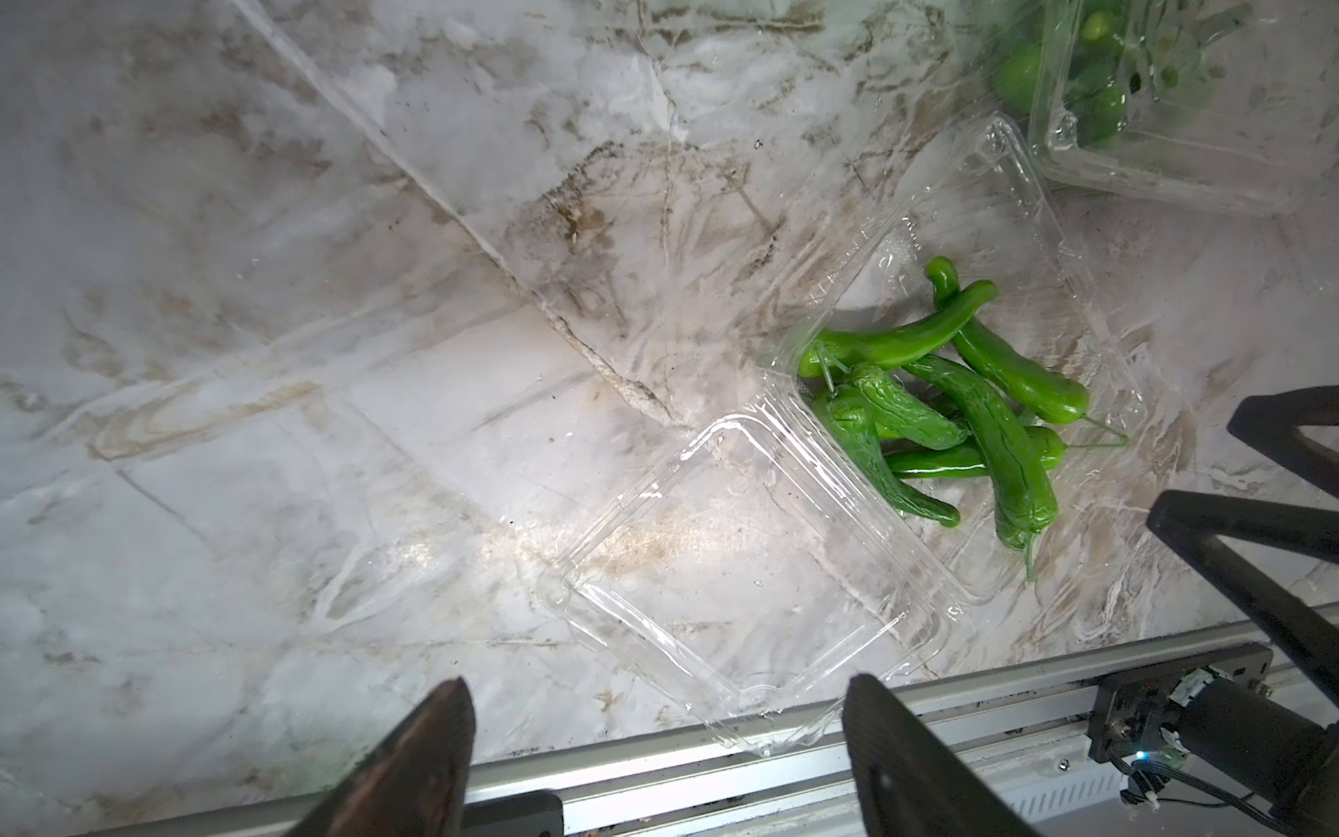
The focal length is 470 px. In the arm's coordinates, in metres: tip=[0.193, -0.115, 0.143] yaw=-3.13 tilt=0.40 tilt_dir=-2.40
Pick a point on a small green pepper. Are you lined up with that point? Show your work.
Small green pepper: pixel (904, 344)
Where the gripper would land: (576, 489)
Gap right in the picture ≈ 0.155 m
Gap up in the picture ≈ 0.062 m
Picture right, in the arm's axes = (cos(yaw), sin(yaw)) = (cos(-3.13), sin(-3.13)) = (-1.000, -0.012)
Picture up, in the arm's axes = (-sin(yaw), cos(yaw)) = (0.012, -1.000)
Move = gap right × picture right + gap up × picture up = 0.155 × (-1.000, -0.012) + 0.062 × (0.012, -1.000) = (-0.154, -0.064) m
Target = tip + move = (0.193, -0.115) + (-0.154, -0.064) = (0.039, -0.179) m
Distance to move = √((-0.154)² + (-0.064)²) = 0.167 m
Lined up (within 0.02 m)? 0.167 ≥ 0.02, so no
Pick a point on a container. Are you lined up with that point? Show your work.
Container: pixel (750, 577)
Where the gripper would land: (576, 489)
Gap right in the picture ≈ 0.092 m
Gap up in the picture ≈ -0.055 m
Picture right, in the arm's axes = (cos(yaw), sin(yaw)) = (cos(-3.13), sin(-3.13)) = (-1.000, -0.012)
Picture up, in the arm's axes = (-sin(yaw), cos(yaw)) = (0.012, -1.000)
Move = gap right × picture right + gap up × picture up = 0.092 × (-1.000, -0.012) + (-0.055) × (0.012, -1.000) = (-0.093, 0.054) m
Target = tip + move = (0.193, -0.115) + (-0.093, 0.054) = (0.100, -0.061) m
Distance to move = √((-0.093)² + 0.054²) = 0.108 m
Lined up (within 0.02 m)? 0.108 ≥ 0.02, so no
